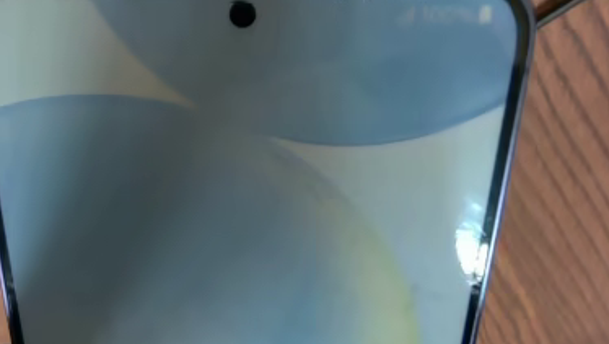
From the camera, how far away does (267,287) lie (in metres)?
0.081

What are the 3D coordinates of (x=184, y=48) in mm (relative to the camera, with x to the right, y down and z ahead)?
(-16, -16, 69)

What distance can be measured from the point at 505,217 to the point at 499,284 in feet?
0.193

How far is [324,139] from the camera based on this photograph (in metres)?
0.075

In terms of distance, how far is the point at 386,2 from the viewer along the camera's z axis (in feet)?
0.233

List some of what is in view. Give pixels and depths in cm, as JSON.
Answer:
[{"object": "phone", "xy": [241, 209], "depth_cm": 7.6}]

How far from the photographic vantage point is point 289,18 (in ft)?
0.229

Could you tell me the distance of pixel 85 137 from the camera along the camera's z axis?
2.78 inches

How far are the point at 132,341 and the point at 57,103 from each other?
0.039 m

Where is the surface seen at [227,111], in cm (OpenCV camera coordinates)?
(-1.1, -0.8, 7.2)

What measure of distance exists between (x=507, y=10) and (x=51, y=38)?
59 millimetres

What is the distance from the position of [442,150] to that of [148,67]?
42mm

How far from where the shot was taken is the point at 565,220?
29.1 cm

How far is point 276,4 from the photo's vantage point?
0.227ft

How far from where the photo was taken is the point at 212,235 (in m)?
0.077
